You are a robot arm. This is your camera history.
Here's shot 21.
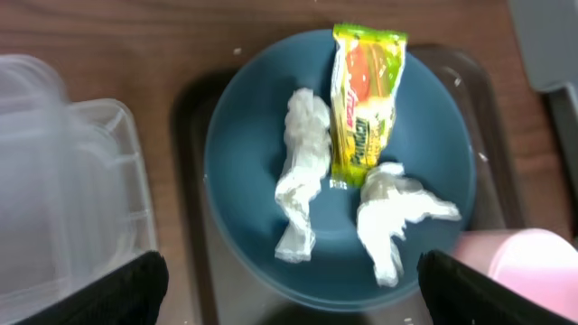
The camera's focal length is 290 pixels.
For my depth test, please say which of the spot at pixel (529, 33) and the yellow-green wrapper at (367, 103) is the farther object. the spot at pixel (529, 33)
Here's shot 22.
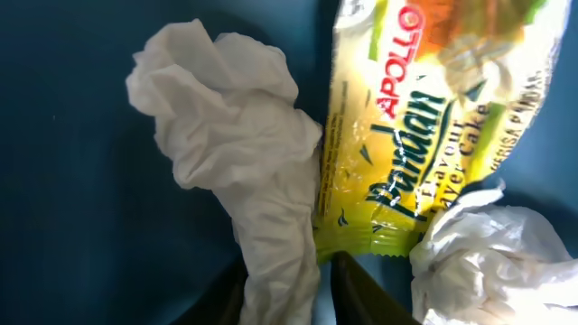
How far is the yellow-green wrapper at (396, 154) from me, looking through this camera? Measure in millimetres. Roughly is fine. 84mm
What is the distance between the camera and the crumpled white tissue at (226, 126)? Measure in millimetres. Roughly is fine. 73mm
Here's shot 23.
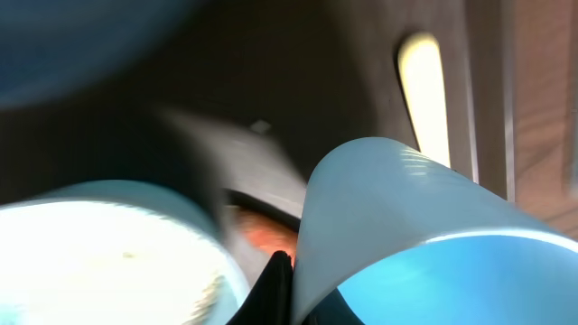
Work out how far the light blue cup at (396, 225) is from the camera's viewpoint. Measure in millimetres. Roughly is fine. 71mm
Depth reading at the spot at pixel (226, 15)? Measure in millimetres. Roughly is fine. 126mm
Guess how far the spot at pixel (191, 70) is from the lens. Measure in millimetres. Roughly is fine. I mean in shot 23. 130mm
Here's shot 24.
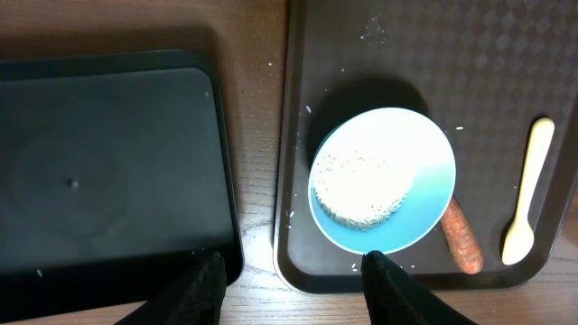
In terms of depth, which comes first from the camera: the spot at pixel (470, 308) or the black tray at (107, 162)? the black tray at (107, 162)
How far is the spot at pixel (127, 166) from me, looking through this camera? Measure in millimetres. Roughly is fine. 243mm
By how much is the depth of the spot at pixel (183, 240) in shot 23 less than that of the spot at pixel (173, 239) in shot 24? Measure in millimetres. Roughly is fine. 120mm
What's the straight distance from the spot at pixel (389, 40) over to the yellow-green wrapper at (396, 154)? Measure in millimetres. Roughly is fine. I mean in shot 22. 31mm
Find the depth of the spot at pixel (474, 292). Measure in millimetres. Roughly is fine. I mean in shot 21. 69mm
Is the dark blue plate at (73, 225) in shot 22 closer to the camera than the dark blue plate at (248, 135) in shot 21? yes
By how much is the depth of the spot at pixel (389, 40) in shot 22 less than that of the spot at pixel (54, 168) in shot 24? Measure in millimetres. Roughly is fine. 160mm
